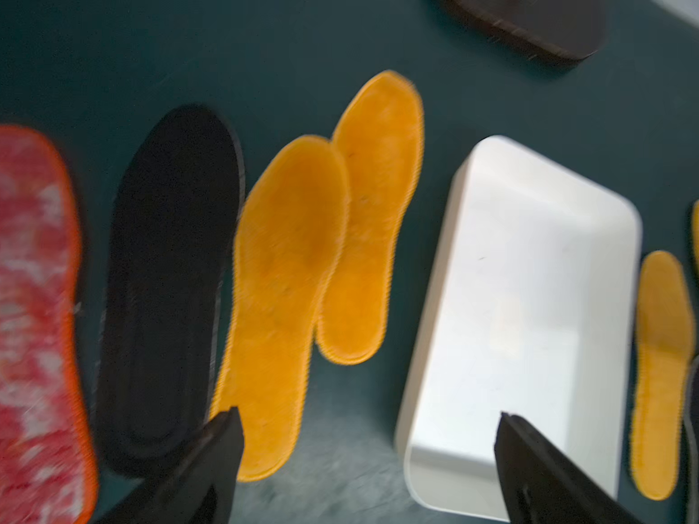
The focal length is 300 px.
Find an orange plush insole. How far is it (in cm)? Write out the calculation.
Position in the image: (379, 128)
Edge pixels: (360, 362), (383, 71)
Size in the image = sqrt((383 - 360)^2 + (362 - 71)^2) = 292 px
Physical size: about 24.5 cm
Depth = focal length * physical size / size in the image = 300 * 24.5 / 292 = 25.2 cm
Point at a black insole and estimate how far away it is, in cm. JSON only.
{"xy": [178, 201], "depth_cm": 21.9}
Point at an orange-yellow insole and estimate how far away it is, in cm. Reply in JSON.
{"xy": [664, 311], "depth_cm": 33.6}
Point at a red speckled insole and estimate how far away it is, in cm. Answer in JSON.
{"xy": [13, 306], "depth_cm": 18.4}
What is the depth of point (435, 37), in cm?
30.4
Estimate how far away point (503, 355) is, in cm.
27.6
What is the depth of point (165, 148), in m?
0.223
